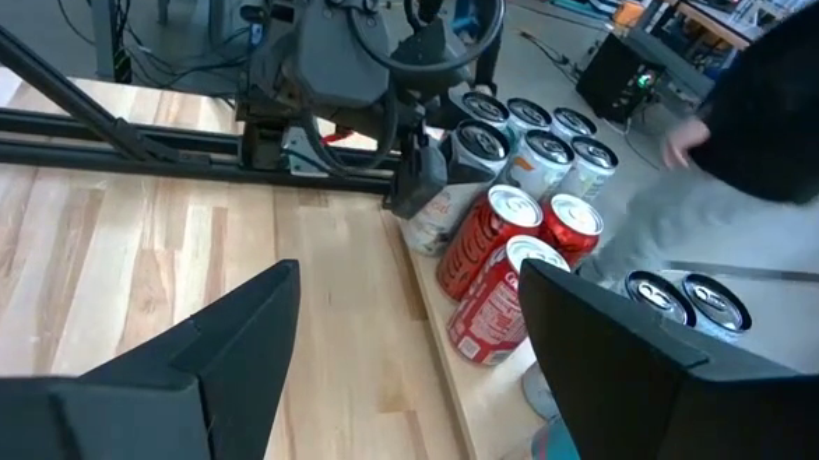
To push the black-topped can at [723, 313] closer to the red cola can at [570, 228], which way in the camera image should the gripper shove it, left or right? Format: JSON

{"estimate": "left"}

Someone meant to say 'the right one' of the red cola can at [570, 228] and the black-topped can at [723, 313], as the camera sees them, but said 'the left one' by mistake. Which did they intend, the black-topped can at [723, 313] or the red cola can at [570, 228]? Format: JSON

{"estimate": "the black-topped can"}

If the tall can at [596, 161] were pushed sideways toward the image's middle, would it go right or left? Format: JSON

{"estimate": "left"}

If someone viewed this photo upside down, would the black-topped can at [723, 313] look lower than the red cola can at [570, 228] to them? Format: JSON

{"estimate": "no"}

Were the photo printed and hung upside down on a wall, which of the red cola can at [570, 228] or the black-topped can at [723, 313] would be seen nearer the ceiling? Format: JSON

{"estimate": "the black-topped can"}

